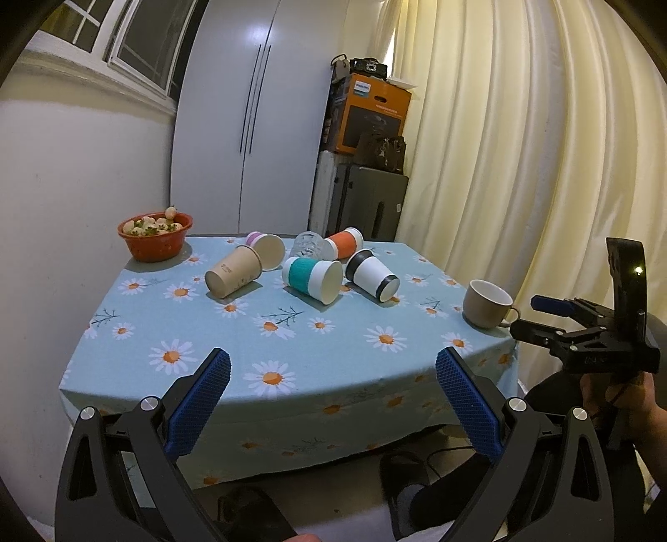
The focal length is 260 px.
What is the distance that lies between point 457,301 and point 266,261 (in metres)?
0.423

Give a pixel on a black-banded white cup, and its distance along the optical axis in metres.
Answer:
(372, 275), 0.469 metres

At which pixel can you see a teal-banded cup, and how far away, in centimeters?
[314, 278], 41.3 centimeters

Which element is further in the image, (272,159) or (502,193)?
(272,159)

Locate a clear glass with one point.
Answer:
(307, 244)

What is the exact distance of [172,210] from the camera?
51.6 cm

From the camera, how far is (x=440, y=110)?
1.131 m

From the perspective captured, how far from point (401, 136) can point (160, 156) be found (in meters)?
1.512

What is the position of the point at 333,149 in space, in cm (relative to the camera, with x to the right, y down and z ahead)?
(-0.6, -80.2, 145.5)

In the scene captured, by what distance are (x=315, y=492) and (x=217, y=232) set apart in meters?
1.660

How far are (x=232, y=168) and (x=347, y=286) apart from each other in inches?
55.55

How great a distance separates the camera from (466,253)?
43.79 inches

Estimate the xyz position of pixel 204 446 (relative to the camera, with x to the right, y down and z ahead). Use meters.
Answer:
(-0.167, 0.214, 0.246)

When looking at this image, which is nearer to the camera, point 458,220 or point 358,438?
point 358,438

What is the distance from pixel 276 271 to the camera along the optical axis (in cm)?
51.8

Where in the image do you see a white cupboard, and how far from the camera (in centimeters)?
(250, 125), 139.3 centimeters

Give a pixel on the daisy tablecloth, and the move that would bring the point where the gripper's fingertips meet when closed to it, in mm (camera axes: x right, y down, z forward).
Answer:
[317, 359], offset (-22, 69, 191)

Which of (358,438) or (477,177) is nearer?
(358,438)

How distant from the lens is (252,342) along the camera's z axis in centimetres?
32.6

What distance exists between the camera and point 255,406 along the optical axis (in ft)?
0.813

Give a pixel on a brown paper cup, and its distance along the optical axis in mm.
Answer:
(232, 272), 391 mm

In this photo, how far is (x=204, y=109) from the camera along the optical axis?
122.5cm

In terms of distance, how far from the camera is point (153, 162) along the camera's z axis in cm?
105.2
